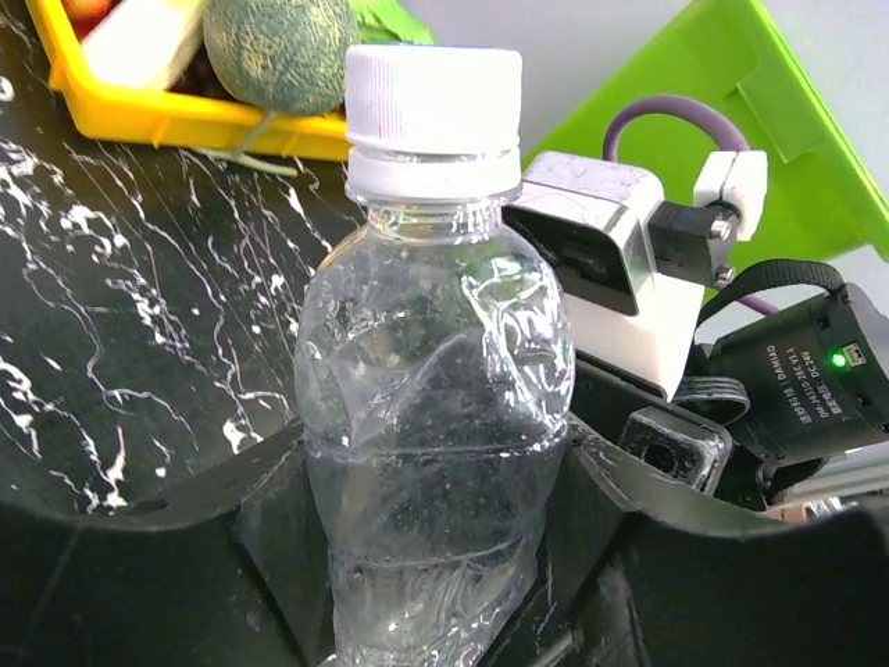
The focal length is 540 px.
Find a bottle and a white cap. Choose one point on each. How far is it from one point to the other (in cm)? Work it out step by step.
Bottle: at (434, 360), depth: about 9.1 cm
White cap: at (427, 100), depth: about 8.4 cm
Difference across the image: about 4.1 cm
Depth difference = 9.1 - 8.4 = 0.7 cm
Distance = sqrt(difference across the image^2 + depth difference^2) = sqrt(4.1^2 + 0.7^2) = 4.2 cm
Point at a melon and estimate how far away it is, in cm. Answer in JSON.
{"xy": [275, 52], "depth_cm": 38.9}
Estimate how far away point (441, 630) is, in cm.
11.0
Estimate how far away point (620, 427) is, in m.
0.16
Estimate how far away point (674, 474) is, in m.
0.14
